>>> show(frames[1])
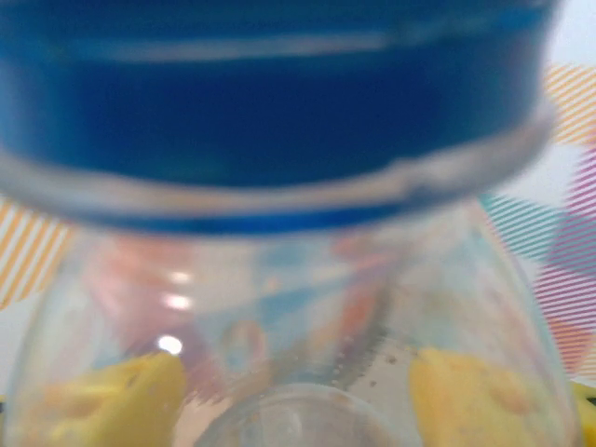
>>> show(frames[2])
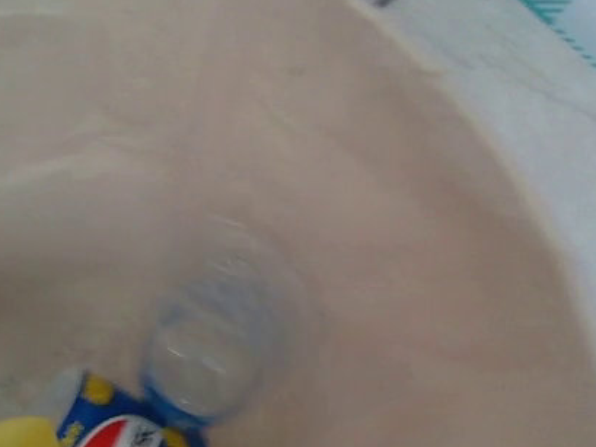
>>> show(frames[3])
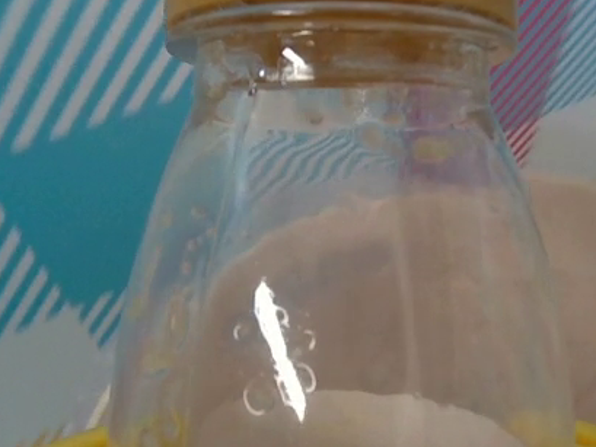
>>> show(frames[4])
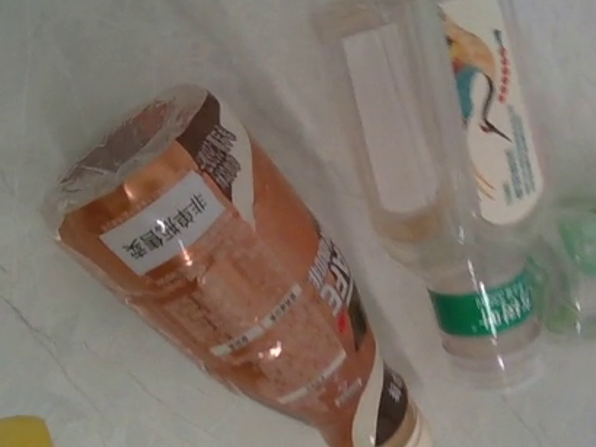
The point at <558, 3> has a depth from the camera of 281 mm.
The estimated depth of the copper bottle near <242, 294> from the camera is 150 mm.
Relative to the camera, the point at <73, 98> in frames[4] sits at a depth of 184 mm.
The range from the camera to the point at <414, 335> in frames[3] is 53 mm.
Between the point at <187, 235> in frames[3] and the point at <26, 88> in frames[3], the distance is 149 mm.
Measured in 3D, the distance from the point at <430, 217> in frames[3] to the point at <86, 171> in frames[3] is 179 mm.
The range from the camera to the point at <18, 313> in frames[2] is 278 mm.
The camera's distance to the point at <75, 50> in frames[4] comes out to 183 mm.
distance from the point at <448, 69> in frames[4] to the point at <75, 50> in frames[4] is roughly 117 mm
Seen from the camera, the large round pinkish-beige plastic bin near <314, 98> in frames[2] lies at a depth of 155 mm.
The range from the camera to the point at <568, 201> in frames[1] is 471 mm.
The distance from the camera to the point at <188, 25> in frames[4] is 199 mm.
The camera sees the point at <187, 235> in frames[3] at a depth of 59 mm.
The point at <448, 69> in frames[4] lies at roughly 177 mm from the camera.
